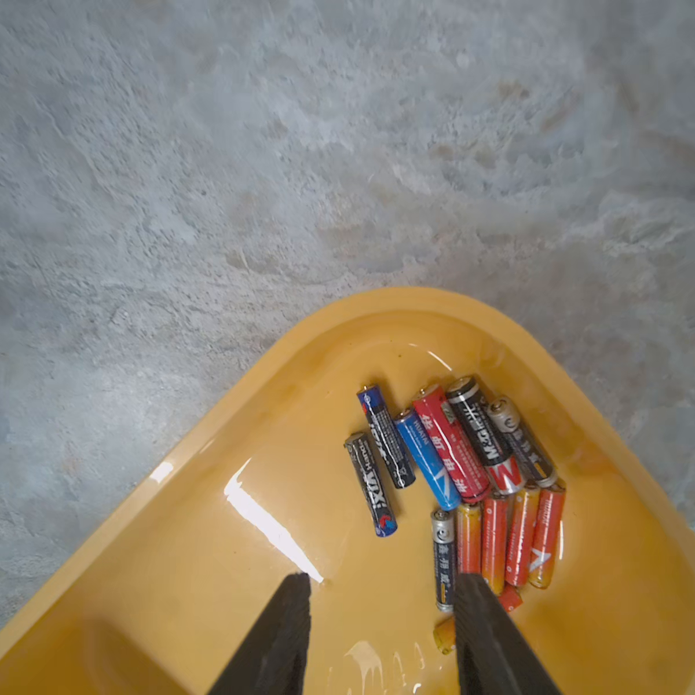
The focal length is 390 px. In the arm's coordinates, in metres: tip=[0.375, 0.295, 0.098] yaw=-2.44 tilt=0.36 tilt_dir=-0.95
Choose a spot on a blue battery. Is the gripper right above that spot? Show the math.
Blue battery: pixel (427, 459)
Going straight down, the gripper lands at: (379, 471)
Error right in the image ≈ 0.019 m
Error up in the image ≈ 0.007 m
Image right, in the arm's axes = (cos(yaw), sin(yaw)) = (cos(-2.44), sin(-2.44)) = (-0.764, -0.645)
Image up, in the arm's axes = (-sin(yaw), cos(yaw)) = (0.645, -0.764)
Move = error right × image right + error up × image up = 0.019 × (-0.764, -0.645) + 0.007 × (0.645, -0.764) = (-0.010, -0.018) m
Goal = tip + move = (0.375, 0.295) + (-0.010, -0.018) = (0.365, 0.277) m
Distance to move = √((-0.010)² + (-0.018)²) = 0.021 m
Lined up (within 0.02 m)? 0.021 ≥ 0.02, so no
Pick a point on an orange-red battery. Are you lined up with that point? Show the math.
Orange-red battery: pixel (520, 541)
Going straight down, the gripper lands at: (379, 471)
Error right in the image ≈ 0.061 m
Error up in the image ≈ -0.028 m
Image right, in the arm's axes = (cos(yaw), sin(yaw)) = (cos(-2.44), sin(-2.44)) = (-0.764, -0.645)
Image up, in the arm's axes = (-sin(yaw), cos(yaw)) = (0.645, -0.764)
Move = error right × image right + error up × image up = 0.061 × (-0.764, -0.645) + (-0.028) × (0.645, -0.764) = (-0.065, -0.018) m
Goal = tip + move = (0.375, 0.295) + (-0.065, -0.018) = (0.310, 0.277) m
Distance to move = √((-0.065)² + (-0.018)²) = 0.067 m
Lined up (within 0.02 m)? 0.067 ≥ 0.02, so no
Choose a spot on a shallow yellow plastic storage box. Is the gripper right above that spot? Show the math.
Shallow yellow plastic storage box: pixel (249, 508)
Going straight down, the gripper lands at: (379, 471)
Error right in the image ≈ -0.060 m
Error up in the image ≈ -0.018 m
Image right, in the arm's axes = (cos(yaw), sin(yaw)) = (cos(-2.44), sin(-2.44)) = (-0.764, -0.645)
Image up, in the arm's axes = (-sin(yaw), cos(yaw)) = (0.645, -0.764)
Move = error right × image right + error up × image up = -0.060 × (-0.764, -0.645) + (-0.018) × (0.645, -0.764) = (0.034, 0.052) m
Goal = tip + move = (0.375, 0.295) + (0.034, 0.052) = (0.409, 0.347) m
Distance to move = √(0.034² + 0.052²) = 0.062 m
Lined up (within 0.02 m)? 0.062 ≥ 0.02, so no
